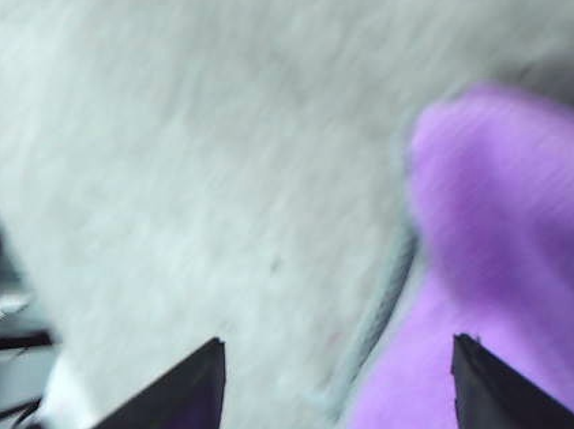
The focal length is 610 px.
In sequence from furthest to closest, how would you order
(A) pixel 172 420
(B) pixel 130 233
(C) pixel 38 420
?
(C) pixel 38 420 → (B) pixel 130 233 → (A) pixel 172 420

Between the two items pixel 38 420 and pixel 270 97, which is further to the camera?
pixel 38 420

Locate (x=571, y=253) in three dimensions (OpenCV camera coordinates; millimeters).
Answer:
(63, 9, 132)

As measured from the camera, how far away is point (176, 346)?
11.95 inches

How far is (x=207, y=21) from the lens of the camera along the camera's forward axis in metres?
0.30

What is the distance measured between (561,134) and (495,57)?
5.3cm

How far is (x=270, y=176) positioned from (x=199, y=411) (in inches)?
6.25

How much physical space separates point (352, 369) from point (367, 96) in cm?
9.5

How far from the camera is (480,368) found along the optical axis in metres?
0.11

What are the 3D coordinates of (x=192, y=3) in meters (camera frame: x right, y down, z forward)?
(-0.046, -0.105, 0.311)

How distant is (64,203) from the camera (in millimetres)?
422

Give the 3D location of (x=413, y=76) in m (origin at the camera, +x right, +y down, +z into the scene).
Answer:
(0.042, -0.045, 0.200)

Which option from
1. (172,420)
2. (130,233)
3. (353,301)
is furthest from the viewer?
(130,233)

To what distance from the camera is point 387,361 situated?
0.19 metres

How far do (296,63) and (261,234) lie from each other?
7.2 centimetres

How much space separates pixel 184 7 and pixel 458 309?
0.730 feet

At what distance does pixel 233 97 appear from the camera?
0.918 ft

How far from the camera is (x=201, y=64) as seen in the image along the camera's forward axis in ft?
0.99

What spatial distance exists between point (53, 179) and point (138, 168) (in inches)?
4.88

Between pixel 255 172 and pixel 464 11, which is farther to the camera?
pixel 255 172

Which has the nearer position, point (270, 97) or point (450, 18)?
point (450, 18)

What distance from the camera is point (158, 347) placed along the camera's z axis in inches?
12.45

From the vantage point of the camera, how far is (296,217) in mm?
242
